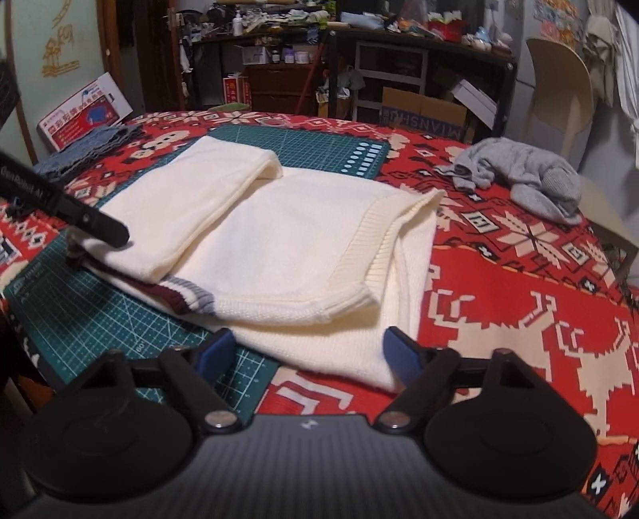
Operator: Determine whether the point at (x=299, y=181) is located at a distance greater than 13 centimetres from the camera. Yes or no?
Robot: Yes.
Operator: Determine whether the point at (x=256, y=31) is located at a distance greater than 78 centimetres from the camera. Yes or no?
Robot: Yes.
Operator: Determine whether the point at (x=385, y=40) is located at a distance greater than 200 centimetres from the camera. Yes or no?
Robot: No.
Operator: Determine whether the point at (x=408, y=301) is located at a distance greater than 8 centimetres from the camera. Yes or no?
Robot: Yes.
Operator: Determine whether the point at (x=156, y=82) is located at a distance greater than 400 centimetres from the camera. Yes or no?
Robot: No.
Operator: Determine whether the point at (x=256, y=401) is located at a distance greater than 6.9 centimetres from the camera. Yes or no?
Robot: Yes.
